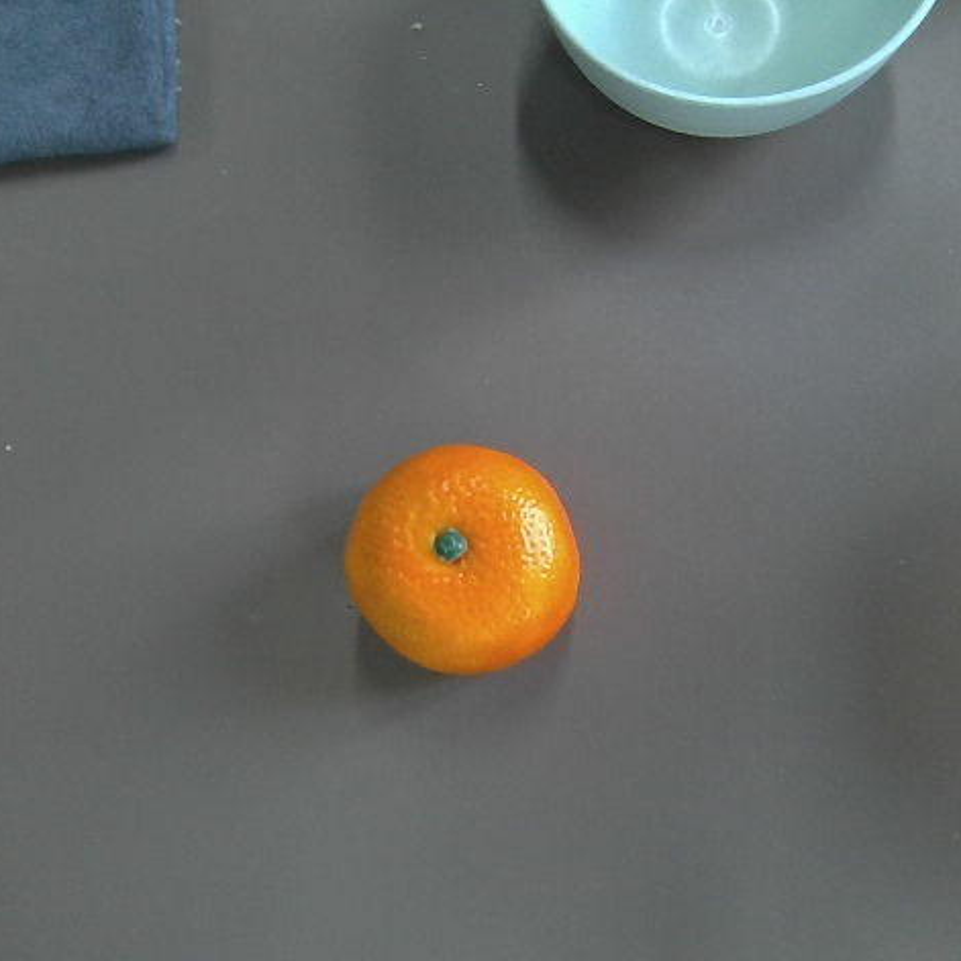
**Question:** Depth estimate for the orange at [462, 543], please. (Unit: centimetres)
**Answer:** 27.1 centimetres

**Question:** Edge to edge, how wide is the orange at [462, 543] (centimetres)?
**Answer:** 6.9 centimetres

